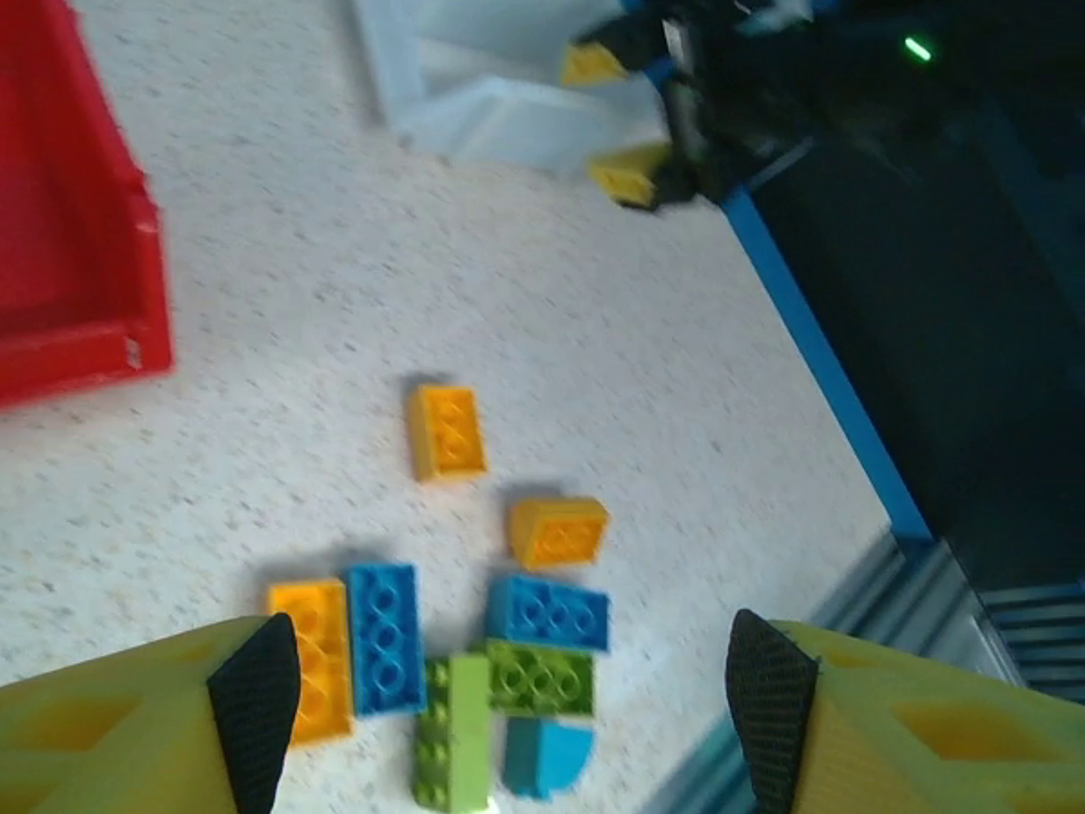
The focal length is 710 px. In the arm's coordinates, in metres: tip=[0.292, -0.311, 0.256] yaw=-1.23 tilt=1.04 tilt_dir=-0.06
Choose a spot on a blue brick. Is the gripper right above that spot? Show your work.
Blue brick: pixel (386, 642)
Spot straight below the gripper: (179, 698)
Error right in the picture ≈ 0.080 m
Error up in the picture ≈ 0.025 m
Picture right, in the arm's axes = (cos(yaw), sin(yaw)) = (cos(-1.23), sin(-1.23)) = (0.334, -0.942)
Picture up, in the arm's axes = (-sin(yaw), cos(yaw)) = (0.942, 0.334)
Move = error right × picture right + error up × picture up = 0.080 × (0.334, -0.942) + 0.025 × (0.942, 0.334) = (0.050, -0.067) m
New position = tip + move = (0.292, -0.311) + (0.050, -0.067) = (0.342, -0.378) m
Distance to move = √(0.050² + (-0.067)²) = 0.084 m
Lined up (within 0.02 m)? 0.084 ≥ 0.02, so no
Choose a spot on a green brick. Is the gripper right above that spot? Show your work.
Green brick: pixel (535, 682)
Spot straight below the gripper: (179, 698)
Error right in the picture ≈ 0.161 m
Error up in the picture ≈ 0.012 m
Picture right, in the arm's axes = (cos(yaw), sin(yaw)) = (cos(-1.23), sin(-1.23)) = (0.334, -0.942)
Picture up, in the arm's axes = (-sin(yaw), cos(yaw)) = (0.942, 0.334)
Move = error right × picture right + error up × picture up = 0.161 × (0.334, -0.942) + 0.012 × (0.942, 0.334) = (0.065, -0.148) m
New position = tip + move = (0.292, -0.311) + (0.065, -0.148) = (0.357, -0.459) m
Distance to move = √(0.065² + (-0.148)²) = 0.162 m
Lined up (within 0.02 m)? 0.162 ≥ 0.02, so no
